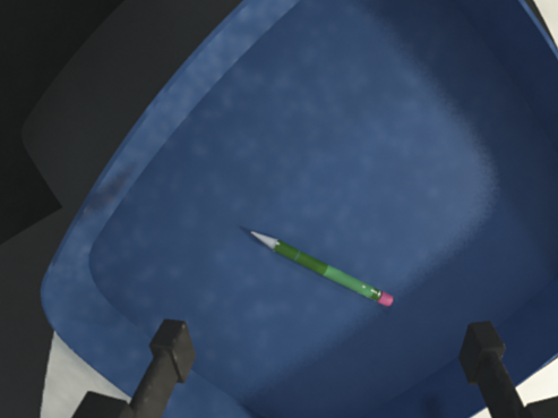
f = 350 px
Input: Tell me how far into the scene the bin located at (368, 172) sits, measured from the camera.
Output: 7.6 inches, roughly.
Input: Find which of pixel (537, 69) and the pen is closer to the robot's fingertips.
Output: Should be the pen.
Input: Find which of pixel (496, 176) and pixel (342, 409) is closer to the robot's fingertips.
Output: Closer one's pixel (496, 176).
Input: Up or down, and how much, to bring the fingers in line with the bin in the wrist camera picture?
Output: Target offset 1.7 inches up.
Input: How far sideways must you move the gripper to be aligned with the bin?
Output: Approximately 0.9 inches to the right.
